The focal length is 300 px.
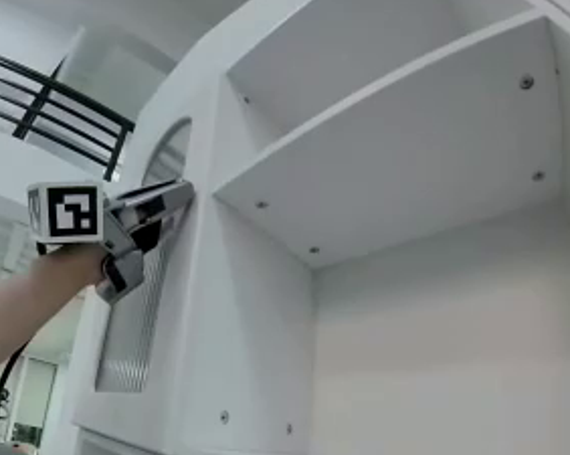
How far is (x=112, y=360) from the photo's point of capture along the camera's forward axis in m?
0.367

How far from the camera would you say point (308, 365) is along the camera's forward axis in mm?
454

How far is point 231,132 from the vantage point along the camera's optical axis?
523mm

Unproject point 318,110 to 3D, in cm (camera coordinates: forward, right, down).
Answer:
(68.5, 7.5, -24.0)

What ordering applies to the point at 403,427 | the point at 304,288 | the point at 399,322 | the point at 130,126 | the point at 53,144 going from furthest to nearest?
the point at 130,126 → the point at 53,144 → the point at 304,288 → the point at 399,322 → the point at 403,427

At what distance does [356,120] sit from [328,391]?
354 millimetres

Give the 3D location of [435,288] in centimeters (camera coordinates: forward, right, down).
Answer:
(43.3, 20.8, 7.0)

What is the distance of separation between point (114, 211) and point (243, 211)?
18.4 centimetres

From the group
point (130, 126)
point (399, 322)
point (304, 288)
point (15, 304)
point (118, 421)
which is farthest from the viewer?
point (130, 126)

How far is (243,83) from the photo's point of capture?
24.70 inches

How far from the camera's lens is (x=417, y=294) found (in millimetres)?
443

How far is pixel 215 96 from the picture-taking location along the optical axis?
54.6 cm

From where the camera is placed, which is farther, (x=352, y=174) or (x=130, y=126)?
(x=130, y=126)

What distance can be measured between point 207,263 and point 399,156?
9.71 inches

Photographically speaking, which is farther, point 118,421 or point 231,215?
point 231,215

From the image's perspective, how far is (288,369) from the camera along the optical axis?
1.337ft

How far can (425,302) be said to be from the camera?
43.1 cm

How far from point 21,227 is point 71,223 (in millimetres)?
2115

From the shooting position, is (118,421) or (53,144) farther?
(53,144)

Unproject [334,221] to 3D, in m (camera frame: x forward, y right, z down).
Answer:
(0.465, 0.069, -0.009)

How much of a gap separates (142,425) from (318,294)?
0.365m

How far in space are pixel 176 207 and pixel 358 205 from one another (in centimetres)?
23.4

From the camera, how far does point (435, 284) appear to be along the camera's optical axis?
0.436 m
